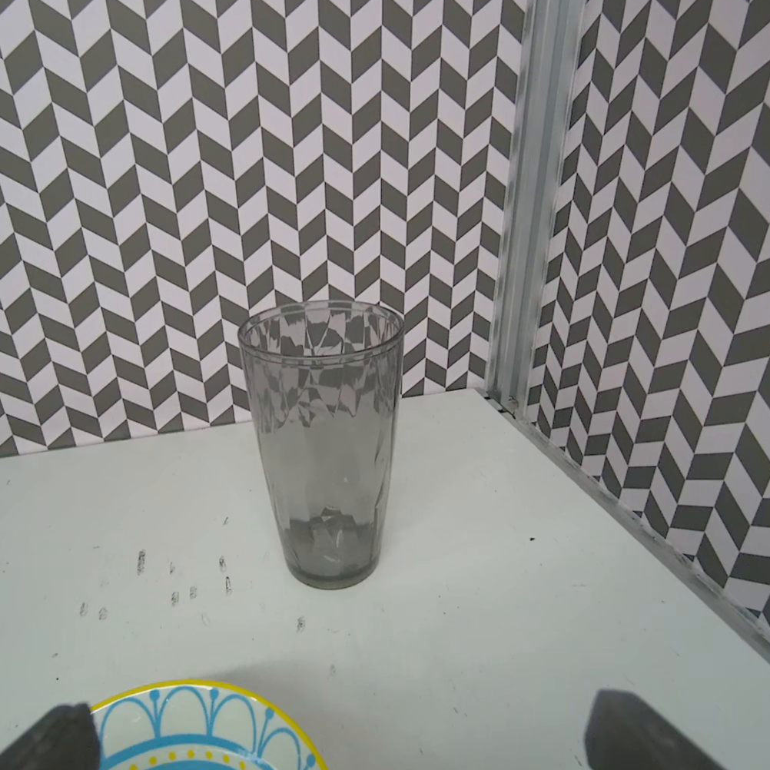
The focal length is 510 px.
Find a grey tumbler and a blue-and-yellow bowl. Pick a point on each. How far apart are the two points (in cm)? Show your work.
Grey tumbler: pixel (320, 451), depth ≈ 24.9 cm
Blue-and-yellow bowl: pixel (210, 769), depth ≈ 18.9 cm
Difference in the image plane ≈ 11.4 cm
Depth difference = 24.9 − 18.9 = 6.0 cm
Straight-line distance = √(difference in the image plane² + depth difference²) = √(11.4² + 6.0²) = 12.9 cm
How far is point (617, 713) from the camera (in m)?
0.081
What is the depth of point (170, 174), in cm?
40.7
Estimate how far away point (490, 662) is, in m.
0.262
